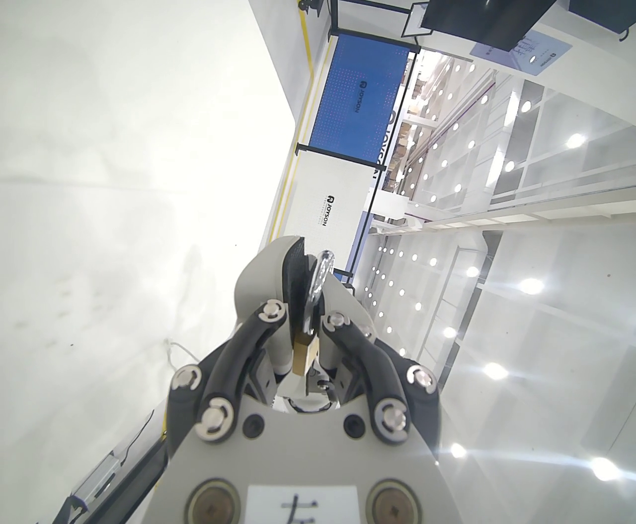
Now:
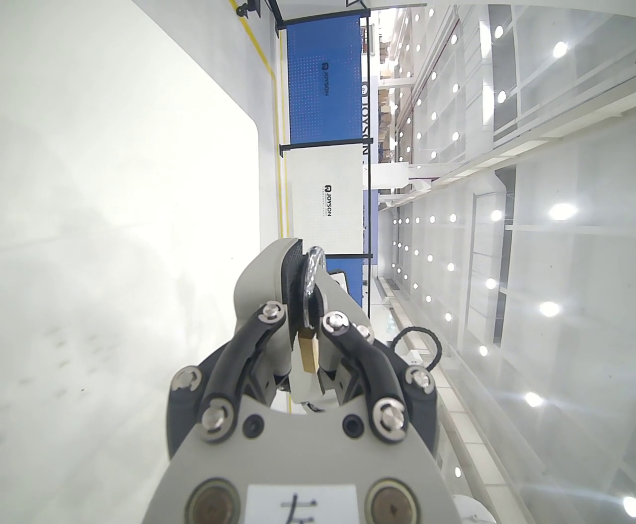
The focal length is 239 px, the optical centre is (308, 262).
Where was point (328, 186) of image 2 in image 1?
[331, 197]
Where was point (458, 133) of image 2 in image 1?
[461, 186]
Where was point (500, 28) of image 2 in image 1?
[528, 103]
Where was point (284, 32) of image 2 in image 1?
[335, 38]
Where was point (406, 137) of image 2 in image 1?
[413, 174]
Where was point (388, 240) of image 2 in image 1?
[368, 264]
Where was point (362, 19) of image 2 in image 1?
[411, 53]
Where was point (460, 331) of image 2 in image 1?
hidden
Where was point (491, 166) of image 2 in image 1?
[481, 226]
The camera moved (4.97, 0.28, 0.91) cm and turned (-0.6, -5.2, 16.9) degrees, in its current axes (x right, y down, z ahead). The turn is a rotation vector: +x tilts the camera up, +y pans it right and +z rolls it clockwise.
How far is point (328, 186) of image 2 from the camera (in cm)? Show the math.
In image 1: (331, 197)
Lens distortion: small
With the camera's turn undone = (331, 197) rotated by (0.6, 5.2, -16.9) degrees = (332, 187)
Shift in x = 332 - 328 = 4 px, too small to triangulate
Estimated depth ≈ 288.1 cm
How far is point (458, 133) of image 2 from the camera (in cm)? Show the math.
In image 1: (461, 186)
Lens distortion: small
With the camera's turn undone = (461, 186) rotated by (0.6, 5.2, -16.9) degrees = (462, 131)
Shift in x = 462 - 458 = 4 px, too small to triangulate
Estimated depth ≈ 484.3 cm
